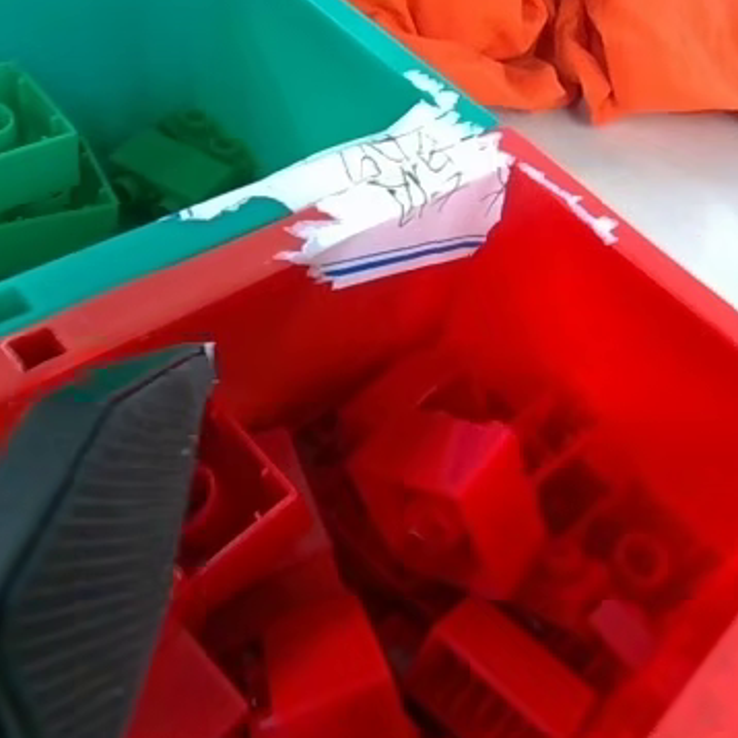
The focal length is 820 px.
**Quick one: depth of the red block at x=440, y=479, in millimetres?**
approx. 169 mm

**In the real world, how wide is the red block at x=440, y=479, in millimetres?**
approx. 34 mm

